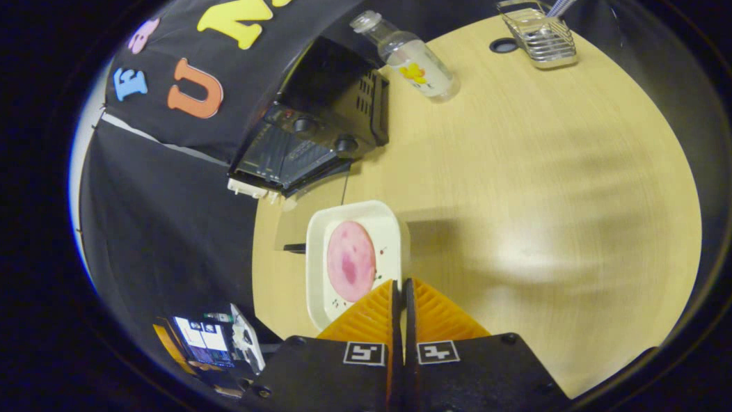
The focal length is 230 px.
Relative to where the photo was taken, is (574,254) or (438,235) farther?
(438,235)

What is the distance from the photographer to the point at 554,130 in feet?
0.52

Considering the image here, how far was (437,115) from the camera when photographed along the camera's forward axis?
29.4cm

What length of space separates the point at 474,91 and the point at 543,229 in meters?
0.23

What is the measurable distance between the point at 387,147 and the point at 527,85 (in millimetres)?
246

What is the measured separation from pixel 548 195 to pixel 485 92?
184 mm

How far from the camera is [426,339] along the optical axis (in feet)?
0.26

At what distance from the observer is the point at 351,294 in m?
0.19

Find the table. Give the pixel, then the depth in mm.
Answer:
(543, 182), 164 mm

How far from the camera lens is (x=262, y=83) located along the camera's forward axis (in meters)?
0.54

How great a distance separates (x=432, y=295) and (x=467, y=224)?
0.13m

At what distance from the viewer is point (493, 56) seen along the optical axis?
230 mm

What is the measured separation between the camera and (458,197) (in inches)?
9.39

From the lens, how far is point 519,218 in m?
0.18

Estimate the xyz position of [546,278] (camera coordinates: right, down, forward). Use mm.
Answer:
(157, 78, 141)

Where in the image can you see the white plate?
(319, 266)

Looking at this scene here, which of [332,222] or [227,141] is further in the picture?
[227,141]

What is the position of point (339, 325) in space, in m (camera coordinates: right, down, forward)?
(-0.015, 0.066, 0.094)
